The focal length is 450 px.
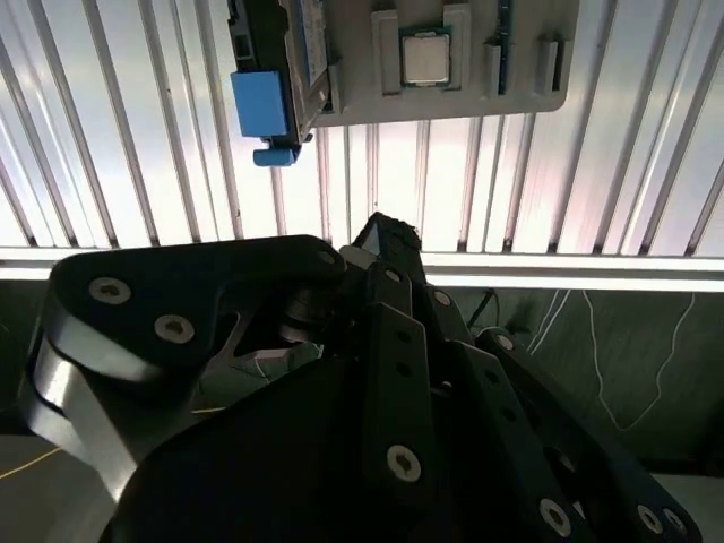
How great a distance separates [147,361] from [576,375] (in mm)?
1759

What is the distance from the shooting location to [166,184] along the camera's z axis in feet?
1.256

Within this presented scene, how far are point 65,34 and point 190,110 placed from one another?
0.324ft

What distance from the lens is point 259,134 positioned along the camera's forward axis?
195 mm

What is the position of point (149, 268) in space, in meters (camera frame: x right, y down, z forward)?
(-0.038, 0.000, 0.081)

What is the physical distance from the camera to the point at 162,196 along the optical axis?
1.275ft

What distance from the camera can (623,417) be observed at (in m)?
1.697

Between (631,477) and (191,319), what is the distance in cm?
8.8

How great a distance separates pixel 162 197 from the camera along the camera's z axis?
0.389 meters

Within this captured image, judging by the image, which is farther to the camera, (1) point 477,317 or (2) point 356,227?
(1) point 477,317

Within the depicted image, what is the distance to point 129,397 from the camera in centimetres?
7.0

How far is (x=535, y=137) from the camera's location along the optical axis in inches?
13.68

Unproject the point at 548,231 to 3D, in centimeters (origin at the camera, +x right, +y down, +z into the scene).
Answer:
(16.3, -3.3, 38.7)

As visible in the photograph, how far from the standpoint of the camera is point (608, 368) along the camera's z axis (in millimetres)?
1568

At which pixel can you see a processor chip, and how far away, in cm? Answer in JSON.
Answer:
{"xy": [425, 58], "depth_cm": 30.6}

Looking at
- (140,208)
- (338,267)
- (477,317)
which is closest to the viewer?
(338,267)

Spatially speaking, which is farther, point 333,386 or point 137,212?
point 137,212

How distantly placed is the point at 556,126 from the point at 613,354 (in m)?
1.454
